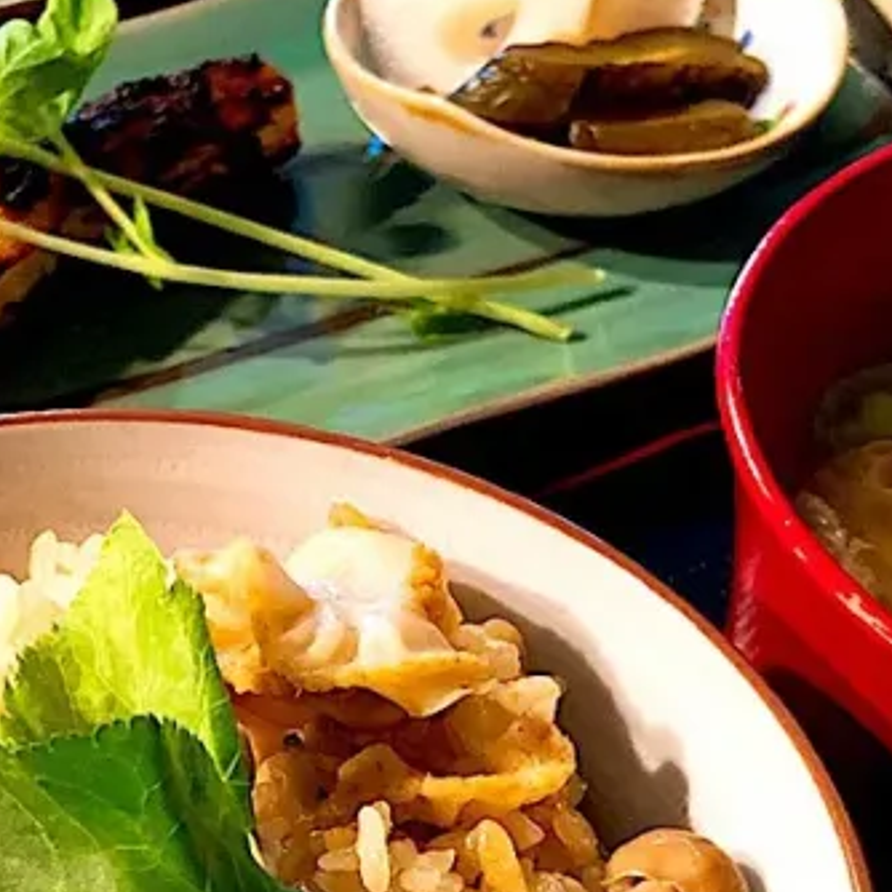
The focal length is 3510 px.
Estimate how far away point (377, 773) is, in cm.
29.3
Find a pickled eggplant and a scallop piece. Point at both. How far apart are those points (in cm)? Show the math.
Pickled eggplant: pixel (620, 92), depth ≈ 41.6 cm
Scallop piece: pixel (343, 620), depth ≈ 29.1 cm
Offset across the image ≈ 7.5 cm
Depth offset = 41.6 - 29.1 = 12.5 cm
Distance = √(offset across the image² + depth offset²) = √(7.5² + 12.5²) = 14.6 cm
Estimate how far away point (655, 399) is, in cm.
39.2
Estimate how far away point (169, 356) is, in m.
0.397
